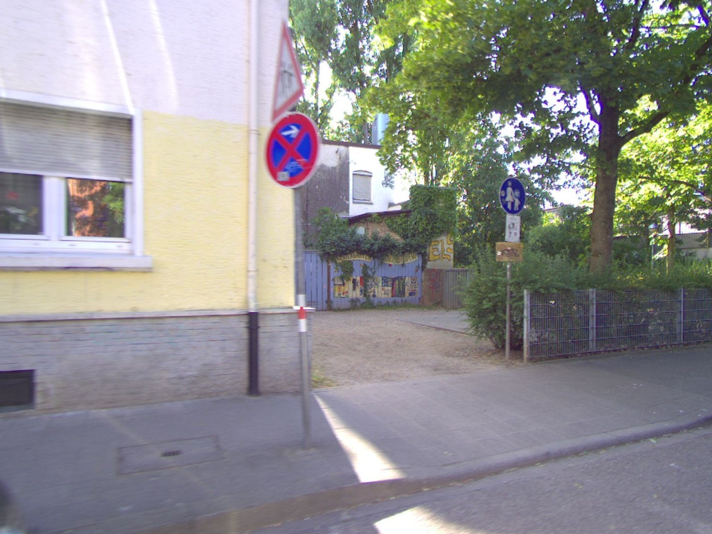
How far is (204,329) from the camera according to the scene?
203 inches

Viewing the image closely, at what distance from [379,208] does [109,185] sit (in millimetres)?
15597

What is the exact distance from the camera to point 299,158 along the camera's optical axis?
12.3 ft

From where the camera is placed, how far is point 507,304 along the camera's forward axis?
8.15 meters

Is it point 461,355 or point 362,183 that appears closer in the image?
point 461,355

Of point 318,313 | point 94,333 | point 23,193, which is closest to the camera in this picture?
point 94,333

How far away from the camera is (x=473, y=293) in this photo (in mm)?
8303

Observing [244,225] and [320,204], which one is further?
[320,204]

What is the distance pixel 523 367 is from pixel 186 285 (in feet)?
16.3

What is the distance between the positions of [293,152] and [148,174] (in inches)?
83.8

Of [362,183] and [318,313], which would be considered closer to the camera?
[318,313]

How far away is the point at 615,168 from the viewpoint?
819 centimetres

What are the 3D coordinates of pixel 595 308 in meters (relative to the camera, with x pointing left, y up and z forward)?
(-4.56, -0.77, 8.99)

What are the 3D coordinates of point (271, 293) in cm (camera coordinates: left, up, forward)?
(104, -31, 568)

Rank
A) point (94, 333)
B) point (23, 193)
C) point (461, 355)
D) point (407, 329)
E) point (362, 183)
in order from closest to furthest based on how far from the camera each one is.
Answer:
point (94, 333)
point (23, 193)
point (461, 355)
point (407, 329)
point (362, 183)

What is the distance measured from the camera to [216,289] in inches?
212

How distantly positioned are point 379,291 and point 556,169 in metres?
10.9

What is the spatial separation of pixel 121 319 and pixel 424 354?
5.03 meters

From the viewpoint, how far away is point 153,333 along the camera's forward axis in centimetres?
490

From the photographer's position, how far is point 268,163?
12.9 ft

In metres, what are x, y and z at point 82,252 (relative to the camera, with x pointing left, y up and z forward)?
(2.92, 0.15, 4.94)

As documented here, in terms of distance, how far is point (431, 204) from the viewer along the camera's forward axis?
1994 centimetres

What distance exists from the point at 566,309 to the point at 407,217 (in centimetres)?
1229
